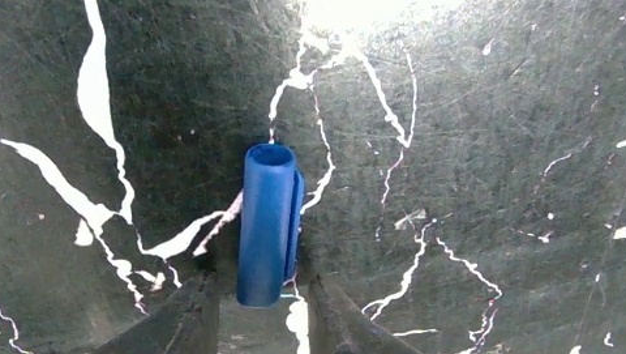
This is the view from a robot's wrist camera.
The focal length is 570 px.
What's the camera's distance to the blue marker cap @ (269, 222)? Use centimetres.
12.6 cm
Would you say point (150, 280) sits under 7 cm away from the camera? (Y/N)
N
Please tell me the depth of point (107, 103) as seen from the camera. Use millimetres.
113 mm
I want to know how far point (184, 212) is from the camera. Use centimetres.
13.2 cm
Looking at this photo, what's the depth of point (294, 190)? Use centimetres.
12.9 cm
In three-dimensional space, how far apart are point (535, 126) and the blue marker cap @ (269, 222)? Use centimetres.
6.9 cm
